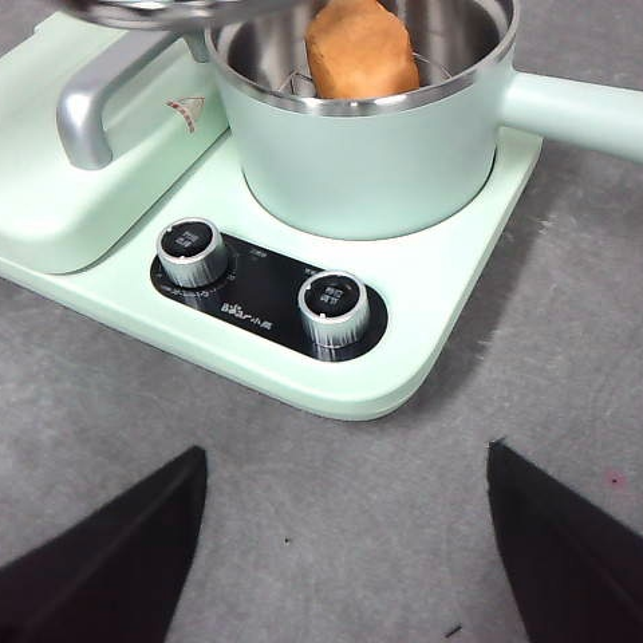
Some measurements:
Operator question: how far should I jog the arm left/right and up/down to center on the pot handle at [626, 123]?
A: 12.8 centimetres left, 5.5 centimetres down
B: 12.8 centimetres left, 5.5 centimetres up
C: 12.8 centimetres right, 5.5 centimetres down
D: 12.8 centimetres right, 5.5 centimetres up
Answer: D: 12.8 centimetres right, 5.5 centimetres up
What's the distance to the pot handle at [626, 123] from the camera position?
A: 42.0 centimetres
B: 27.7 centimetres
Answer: B: 27.7 centimetres
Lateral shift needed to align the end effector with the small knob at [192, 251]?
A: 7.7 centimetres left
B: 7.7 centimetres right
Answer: A: 7.7 centimetres left
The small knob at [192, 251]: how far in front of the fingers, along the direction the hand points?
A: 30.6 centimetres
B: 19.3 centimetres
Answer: B: 19.3 centimetres
